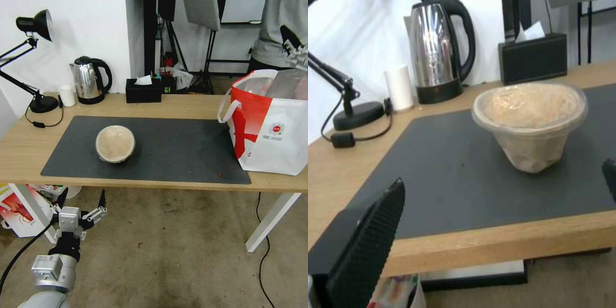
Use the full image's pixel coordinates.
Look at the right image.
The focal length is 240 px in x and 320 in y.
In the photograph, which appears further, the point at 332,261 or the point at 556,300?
the point at 556,300

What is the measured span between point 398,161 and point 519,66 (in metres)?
0.471

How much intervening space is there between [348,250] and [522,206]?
214 mm

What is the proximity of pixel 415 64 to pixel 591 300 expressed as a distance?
107.6cm

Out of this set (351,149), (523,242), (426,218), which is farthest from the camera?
(351,149)

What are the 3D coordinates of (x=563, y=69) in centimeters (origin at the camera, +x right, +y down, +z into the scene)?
(32.5, -20.3, 73.8)

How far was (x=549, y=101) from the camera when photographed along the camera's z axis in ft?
1.211

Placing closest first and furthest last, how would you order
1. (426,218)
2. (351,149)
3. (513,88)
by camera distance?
(426,218) < (513,88) < (351,149)

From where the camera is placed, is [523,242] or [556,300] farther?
[556,300]

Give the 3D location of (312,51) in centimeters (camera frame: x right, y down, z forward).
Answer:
(-54.1, -28.2, 92.2)

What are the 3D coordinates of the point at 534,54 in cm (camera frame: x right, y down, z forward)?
(22.8, -23.1, 72.7)

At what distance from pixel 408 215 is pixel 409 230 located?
0.028 metres

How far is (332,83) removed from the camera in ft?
2.350

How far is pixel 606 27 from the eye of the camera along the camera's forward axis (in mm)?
2491

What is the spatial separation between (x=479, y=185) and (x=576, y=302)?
1030 millimetres

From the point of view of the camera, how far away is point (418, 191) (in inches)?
13.45

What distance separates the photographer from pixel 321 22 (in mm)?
885

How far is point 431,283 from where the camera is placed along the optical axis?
129.6 cm

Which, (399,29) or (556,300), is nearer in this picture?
(399,29)

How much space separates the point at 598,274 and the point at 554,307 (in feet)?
0.934

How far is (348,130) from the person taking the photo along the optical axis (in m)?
0.706

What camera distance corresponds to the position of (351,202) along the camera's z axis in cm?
35.7

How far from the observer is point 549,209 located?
9.91 inches
